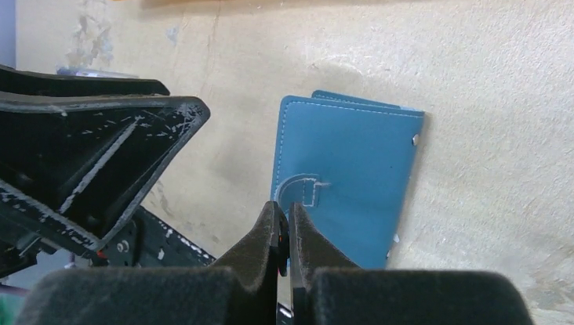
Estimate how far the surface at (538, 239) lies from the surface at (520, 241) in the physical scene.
The distance is about 0.8 centimetres.
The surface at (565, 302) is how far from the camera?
About 16.8 centimetres.
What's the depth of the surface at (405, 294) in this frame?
About 3.2 centimetres.
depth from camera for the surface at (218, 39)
Somewhere near 27.7 centimetres.
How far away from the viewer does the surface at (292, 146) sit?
21.1 centimetres.
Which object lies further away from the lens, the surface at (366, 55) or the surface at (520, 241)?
It would be the surface at (366, 55).
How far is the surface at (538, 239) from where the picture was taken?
It's roughly 17.2 centimetres from the lens.
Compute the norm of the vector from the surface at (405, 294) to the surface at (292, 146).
I get 18.1 centimetres.
